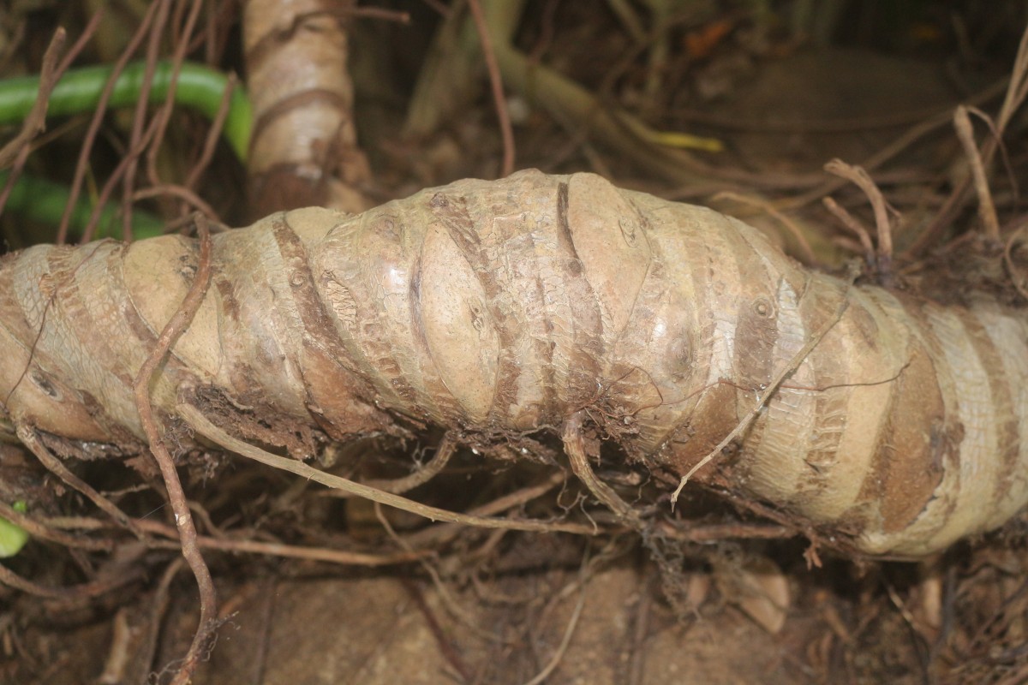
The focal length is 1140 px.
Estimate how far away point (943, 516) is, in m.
0.316
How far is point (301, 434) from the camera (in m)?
0.312
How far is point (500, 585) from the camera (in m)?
0.390
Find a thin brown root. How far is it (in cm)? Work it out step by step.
Position in the image: (361, 489)
Endpoints: (180, 415), (596, 532)
Span in the image = √((596 - 180)² + (532 - 415)²) = 432 px
Physical span ≈ 11.0 cm
Distance = focal length · physical span / span in the image = 1140 · 11.0 / 432 = 29.0 cm
